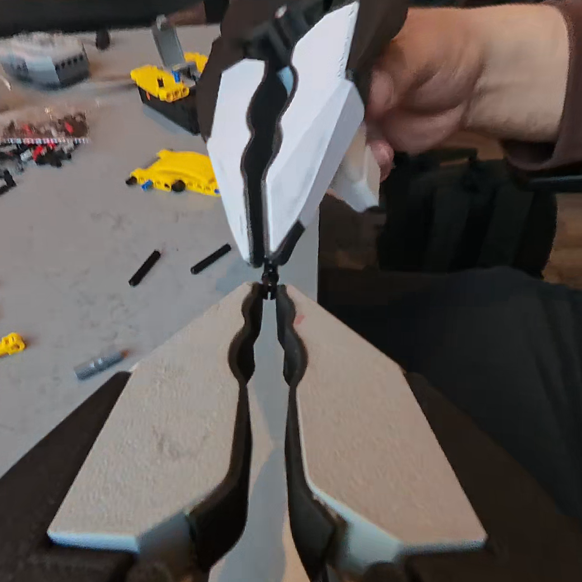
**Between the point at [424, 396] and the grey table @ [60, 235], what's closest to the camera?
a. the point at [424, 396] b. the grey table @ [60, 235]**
a.

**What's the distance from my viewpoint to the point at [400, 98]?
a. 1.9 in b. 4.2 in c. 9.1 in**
c.

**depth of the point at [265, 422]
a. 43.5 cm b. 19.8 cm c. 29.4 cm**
b.

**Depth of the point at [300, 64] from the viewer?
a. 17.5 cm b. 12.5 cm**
a.

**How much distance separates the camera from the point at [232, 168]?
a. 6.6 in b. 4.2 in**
a.

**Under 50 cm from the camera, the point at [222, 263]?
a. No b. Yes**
b.

